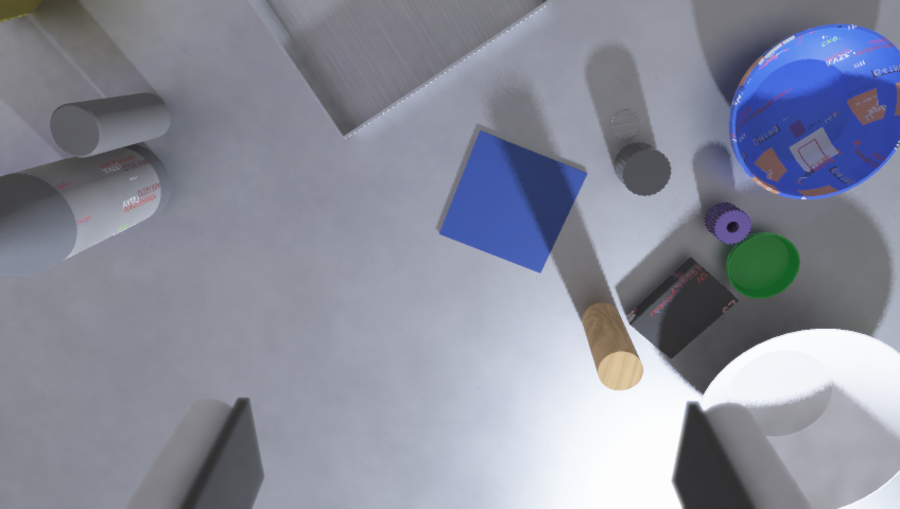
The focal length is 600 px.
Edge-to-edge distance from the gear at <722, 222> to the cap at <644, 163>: 4.8 cm
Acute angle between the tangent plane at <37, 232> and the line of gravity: 24°
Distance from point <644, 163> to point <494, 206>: 11.2 cm
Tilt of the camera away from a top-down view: 20°
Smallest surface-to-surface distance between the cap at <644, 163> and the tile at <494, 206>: 2.0 cm
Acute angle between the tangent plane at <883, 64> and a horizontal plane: 63°
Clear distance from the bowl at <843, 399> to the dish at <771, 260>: 3.1 cm
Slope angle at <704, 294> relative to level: 0°
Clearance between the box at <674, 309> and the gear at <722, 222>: 2.3 cm
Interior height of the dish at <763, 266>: 1.0 cm
